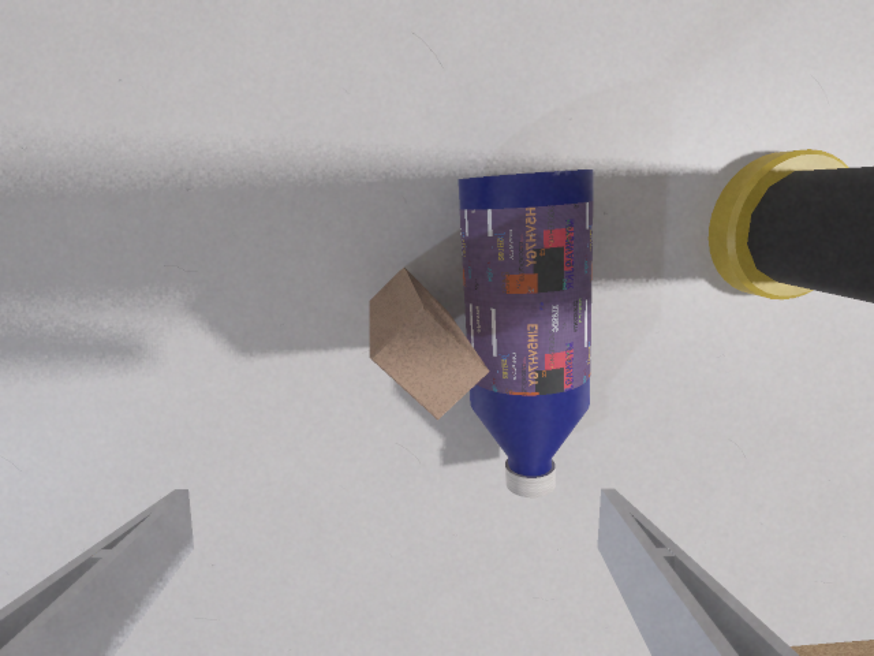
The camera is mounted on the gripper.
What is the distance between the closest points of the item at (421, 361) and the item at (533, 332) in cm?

About 0.5 centimeters

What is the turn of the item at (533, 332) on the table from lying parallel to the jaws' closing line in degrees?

About 86°

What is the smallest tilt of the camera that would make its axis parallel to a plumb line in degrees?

About 17°

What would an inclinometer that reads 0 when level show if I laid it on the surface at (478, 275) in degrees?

About 62°

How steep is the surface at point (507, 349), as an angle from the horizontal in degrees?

About 35°

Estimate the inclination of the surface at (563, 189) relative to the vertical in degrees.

About 76°

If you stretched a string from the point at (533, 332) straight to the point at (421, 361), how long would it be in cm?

About 7.3 centimeters

